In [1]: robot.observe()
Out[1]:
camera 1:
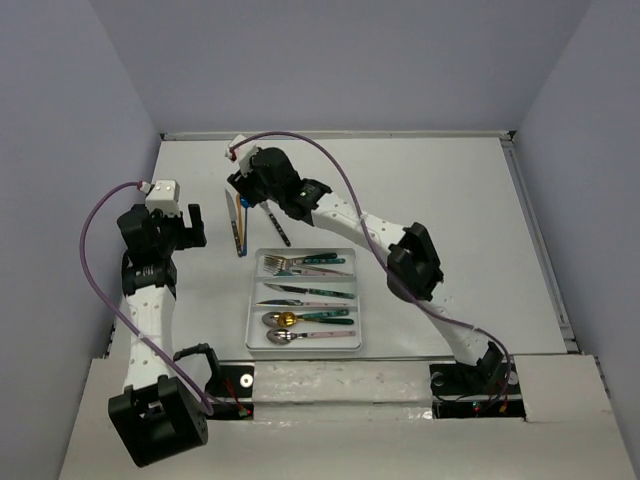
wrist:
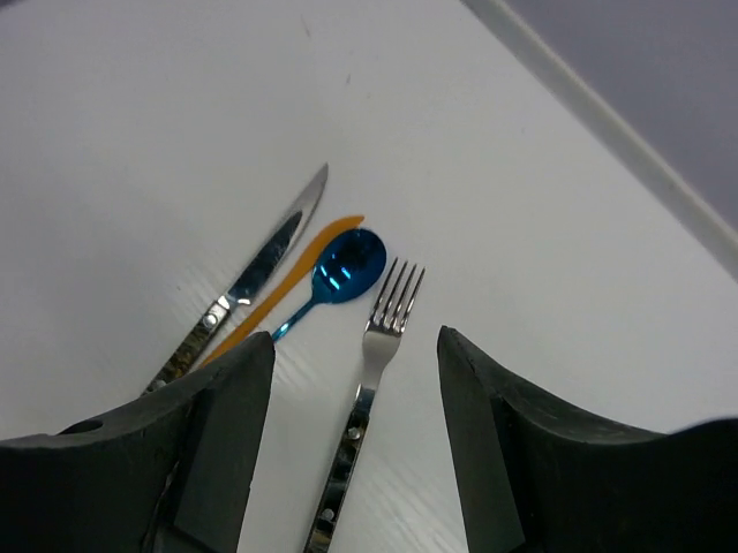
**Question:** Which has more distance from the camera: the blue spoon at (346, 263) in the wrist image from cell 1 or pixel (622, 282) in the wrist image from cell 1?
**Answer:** pixel (622, 282) in the wrist image from cell 1

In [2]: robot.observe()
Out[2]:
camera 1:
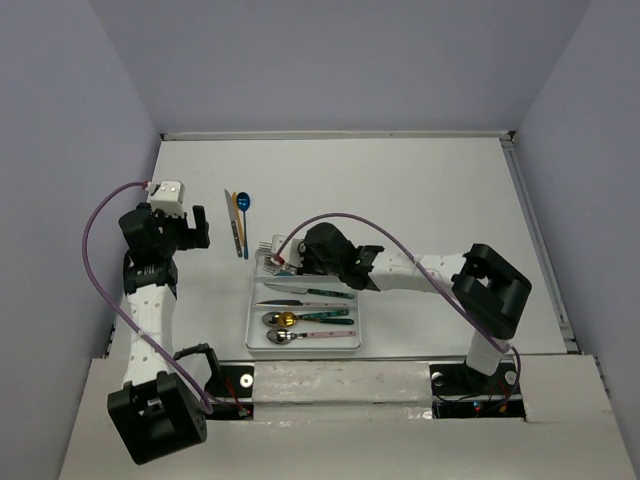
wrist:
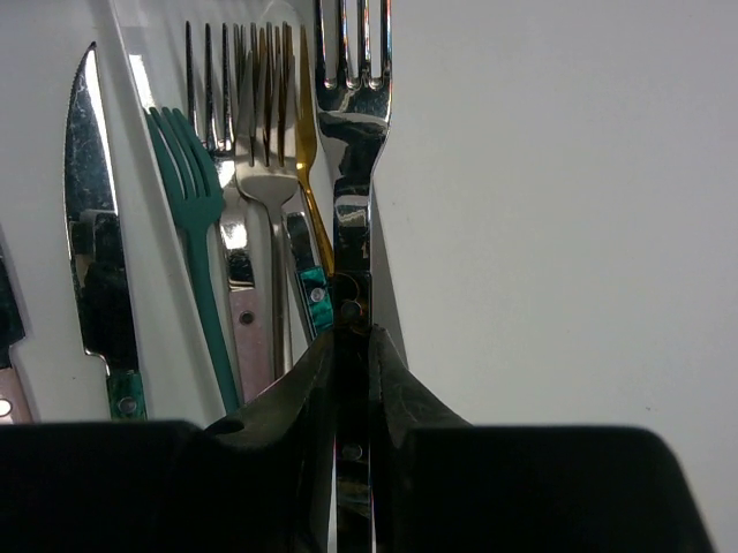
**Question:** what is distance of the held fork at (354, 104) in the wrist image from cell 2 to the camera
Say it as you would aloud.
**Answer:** twelve centimetres

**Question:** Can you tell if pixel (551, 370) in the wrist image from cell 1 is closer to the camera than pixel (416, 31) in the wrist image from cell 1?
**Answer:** yep

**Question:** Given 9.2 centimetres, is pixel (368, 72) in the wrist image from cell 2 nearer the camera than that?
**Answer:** nope

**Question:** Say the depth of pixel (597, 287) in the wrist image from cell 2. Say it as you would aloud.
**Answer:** thirty-one centimetres

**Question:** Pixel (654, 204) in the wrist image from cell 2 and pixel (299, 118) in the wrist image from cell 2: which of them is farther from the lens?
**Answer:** pixel (654, 204) in the wrist image from cell 2

